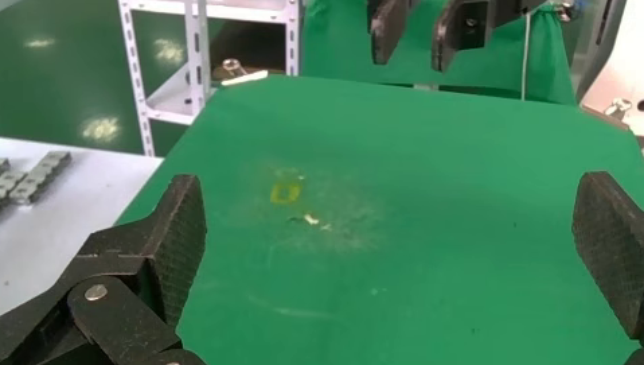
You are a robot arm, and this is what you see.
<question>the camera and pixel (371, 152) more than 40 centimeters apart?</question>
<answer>yes</answer>
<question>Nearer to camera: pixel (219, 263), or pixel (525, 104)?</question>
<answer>pixel (219, 263)</answer>
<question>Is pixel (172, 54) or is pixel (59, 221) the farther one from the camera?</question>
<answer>pixel (172, 54)</answer>
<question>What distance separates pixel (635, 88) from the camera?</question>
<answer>207.8 centimeters</answer>
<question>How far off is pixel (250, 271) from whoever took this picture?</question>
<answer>60.4 centimeters</answer>
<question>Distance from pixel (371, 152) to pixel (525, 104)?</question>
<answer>29.2 centimeters</answer>
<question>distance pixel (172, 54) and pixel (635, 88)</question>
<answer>225.7 centimeters</answer>
